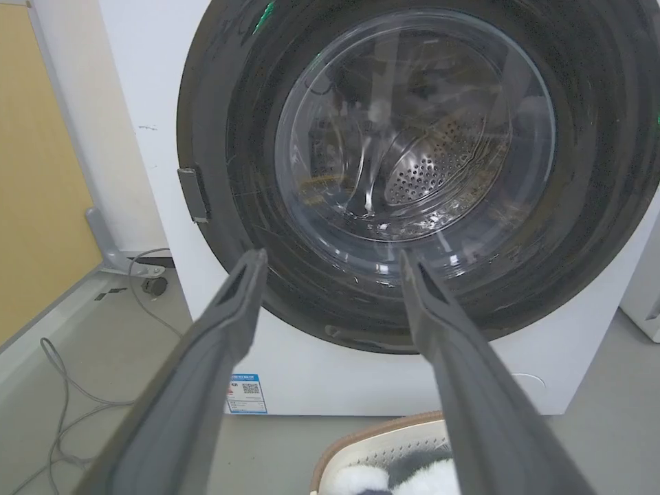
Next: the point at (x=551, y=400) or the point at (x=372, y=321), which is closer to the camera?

the point at (x=372, y=321)

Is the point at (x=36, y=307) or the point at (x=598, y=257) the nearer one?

the point at (x=598, y=257)

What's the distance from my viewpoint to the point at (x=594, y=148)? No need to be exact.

32 cm

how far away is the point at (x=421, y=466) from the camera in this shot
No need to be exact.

44 cm

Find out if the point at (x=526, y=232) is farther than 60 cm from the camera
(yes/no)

no

